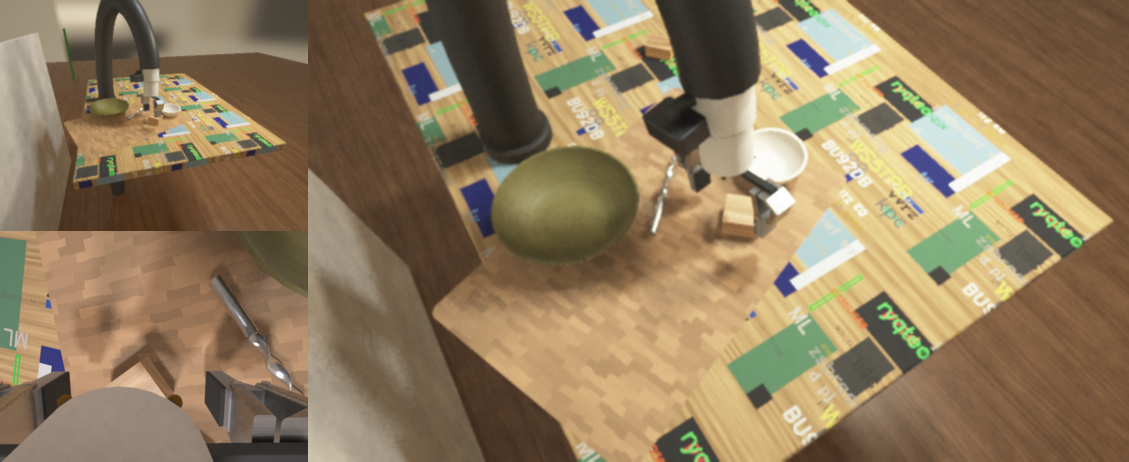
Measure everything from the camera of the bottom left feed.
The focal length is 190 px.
1. At what distance from the camera does the spot at <114, 243> appear?
Roughly 16.2 cm.
2. What's nearer the camera in this picture, the spot at <211, 272> or the spot at <83, 338>?
Going with the spot at <211, 272>.
3. Nearer to camera: the spot at <300, 336>, or the spot at <9, 259>?
Should be the spot at <300, 336>.
4. Measure how far the spot at <83, 338> and the spot at <211, 272> are from each other.
Roughly 12.7 cm in a straight line.
